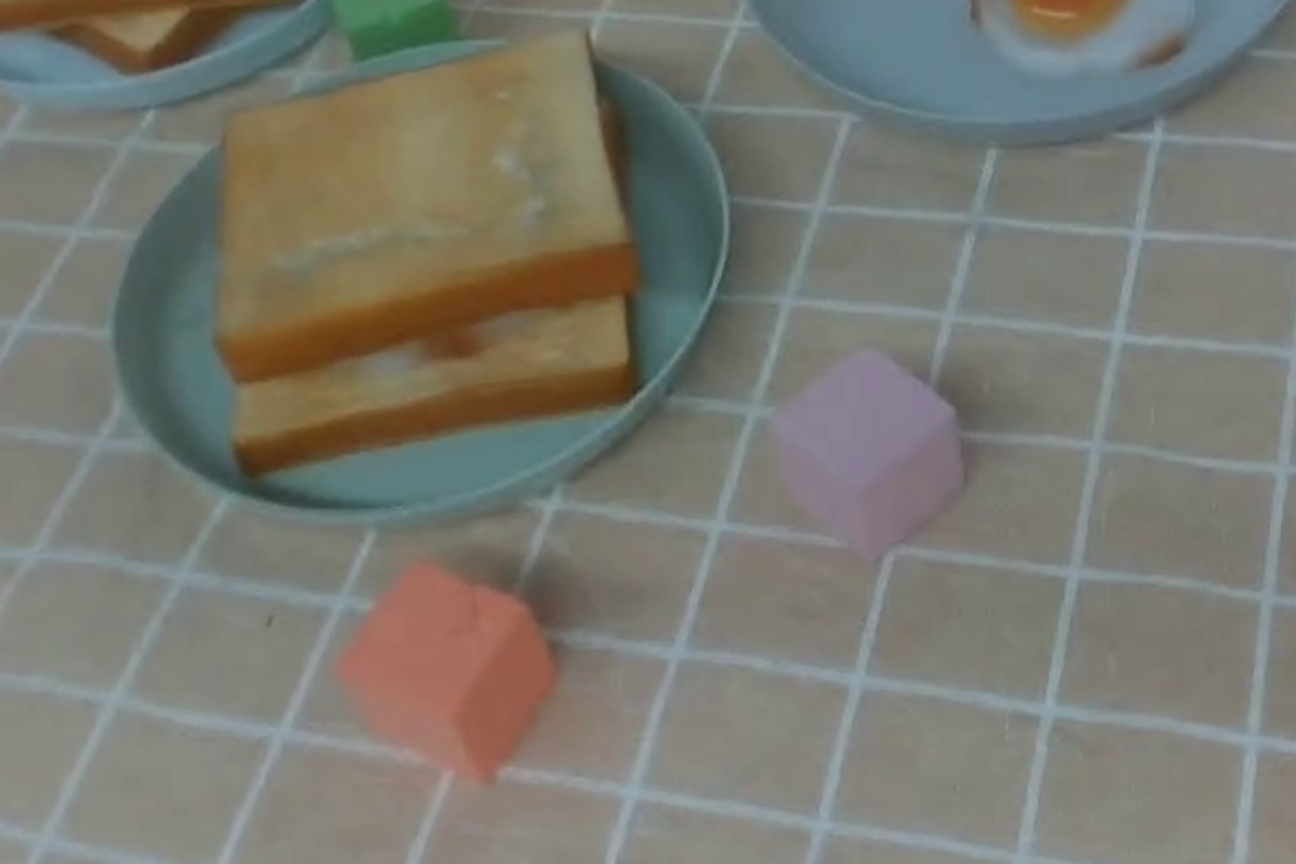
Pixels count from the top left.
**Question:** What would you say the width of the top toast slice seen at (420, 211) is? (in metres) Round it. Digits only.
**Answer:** 0.12

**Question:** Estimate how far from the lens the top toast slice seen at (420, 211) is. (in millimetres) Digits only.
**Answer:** 549

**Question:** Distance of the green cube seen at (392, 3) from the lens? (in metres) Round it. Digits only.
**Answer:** 0.63

